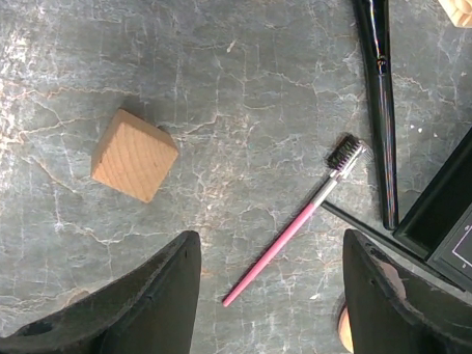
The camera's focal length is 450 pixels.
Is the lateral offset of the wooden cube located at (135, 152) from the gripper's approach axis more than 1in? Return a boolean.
true
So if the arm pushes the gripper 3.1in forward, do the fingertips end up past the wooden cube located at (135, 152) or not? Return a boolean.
true
